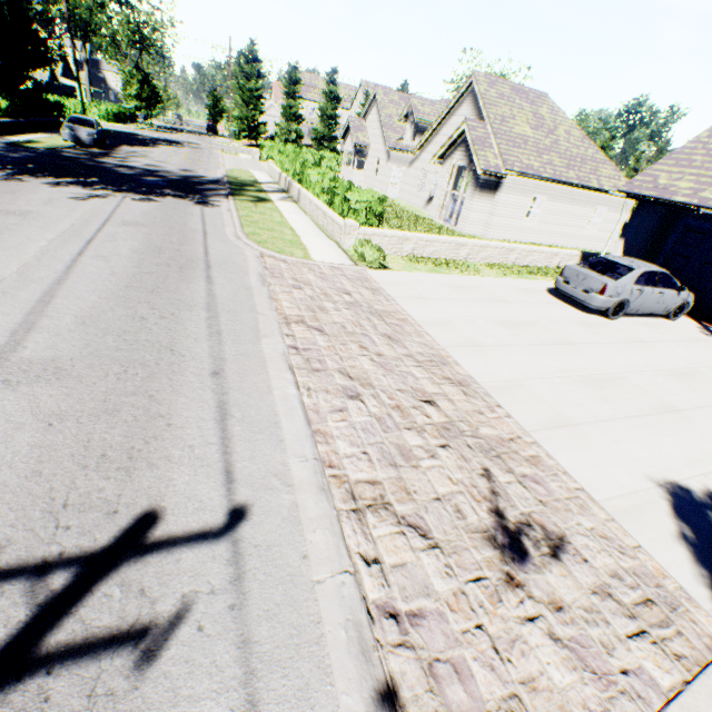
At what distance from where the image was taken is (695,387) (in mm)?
7789

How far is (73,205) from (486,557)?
48.6ft

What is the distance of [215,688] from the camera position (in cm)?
238

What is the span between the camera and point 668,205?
11641 mm

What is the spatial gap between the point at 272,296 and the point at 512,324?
6.04m

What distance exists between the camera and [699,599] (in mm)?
3541

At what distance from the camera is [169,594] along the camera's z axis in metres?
2.79

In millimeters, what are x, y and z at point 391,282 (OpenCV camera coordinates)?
(1024, -2161, 10398)

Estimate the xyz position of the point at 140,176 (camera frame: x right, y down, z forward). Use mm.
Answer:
(-10856, -9061, 17953)

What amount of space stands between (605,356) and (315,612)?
28.2 ft

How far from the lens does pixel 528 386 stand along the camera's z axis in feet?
21.5

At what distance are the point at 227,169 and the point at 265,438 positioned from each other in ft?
87.9

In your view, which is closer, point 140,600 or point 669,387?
point 140,600

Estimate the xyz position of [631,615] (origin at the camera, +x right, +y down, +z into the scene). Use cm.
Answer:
(252, 238, 326)

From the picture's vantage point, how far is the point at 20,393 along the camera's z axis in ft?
14.1

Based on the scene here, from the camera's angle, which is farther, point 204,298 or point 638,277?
point 638,277

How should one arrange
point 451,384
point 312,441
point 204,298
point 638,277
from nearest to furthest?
point 312,441
point 451,384
point 204,298
point 638,277

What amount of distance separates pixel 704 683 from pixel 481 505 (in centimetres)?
203

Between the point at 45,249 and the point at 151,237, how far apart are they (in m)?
2.58

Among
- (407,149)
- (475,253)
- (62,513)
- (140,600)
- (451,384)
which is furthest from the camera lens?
(407,149)

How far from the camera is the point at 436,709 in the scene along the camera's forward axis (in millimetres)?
2467

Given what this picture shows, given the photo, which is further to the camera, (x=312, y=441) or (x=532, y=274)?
(x=532, y=274)

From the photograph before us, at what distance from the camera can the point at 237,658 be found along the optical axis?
8.29 ft
